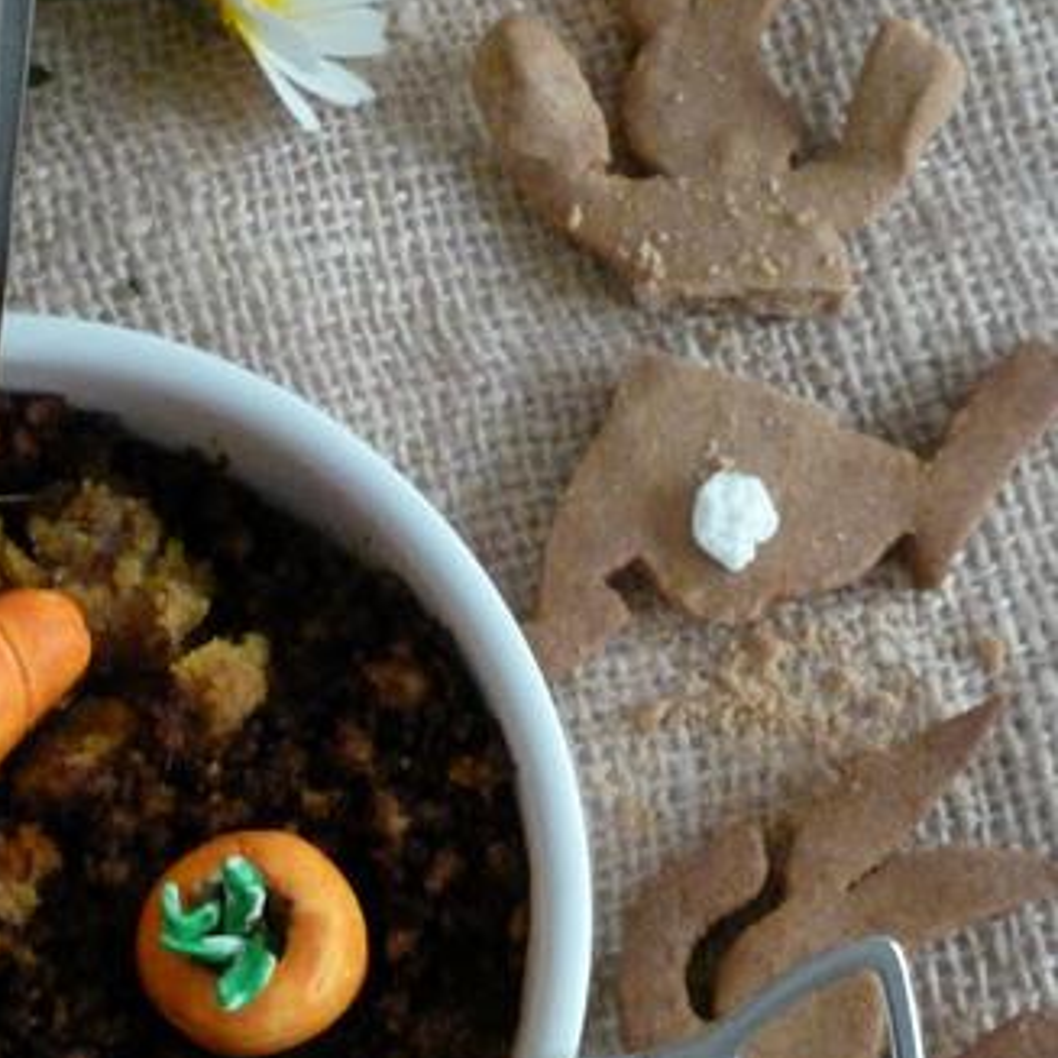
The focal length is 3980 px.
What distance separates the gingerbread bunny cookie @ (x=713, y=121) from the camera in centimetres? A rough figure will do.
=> 44 cm
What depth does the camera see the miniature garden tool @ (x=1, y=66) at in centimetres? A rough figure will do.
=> 35 cm
